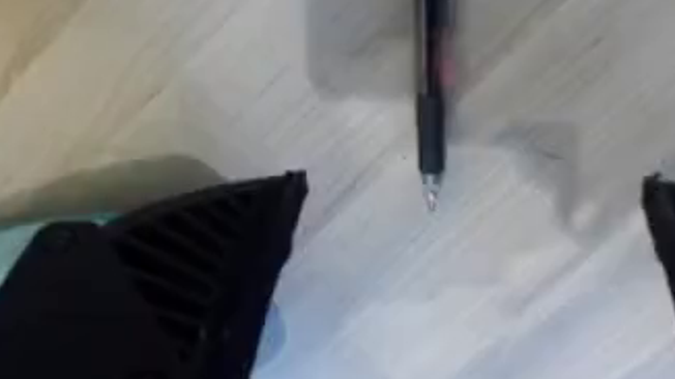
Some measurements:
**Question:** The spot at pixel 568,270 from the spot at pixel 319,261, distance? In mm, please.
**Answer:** It's about 111 millimeters.

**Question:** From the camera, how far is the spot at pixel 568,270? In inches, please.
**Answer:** About 12.9 inches.

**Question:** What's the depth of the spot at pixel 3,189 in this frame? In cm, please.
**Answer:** Approximately 37.0 centimeters.

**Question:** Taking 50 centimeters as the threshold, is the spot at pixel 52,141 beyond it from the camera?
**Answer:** no

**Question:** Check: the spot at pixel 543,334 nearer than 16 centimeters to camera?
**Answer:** no

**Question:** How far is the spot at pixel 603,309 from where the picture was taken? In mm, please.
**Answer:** Looks like 331 millimeters.

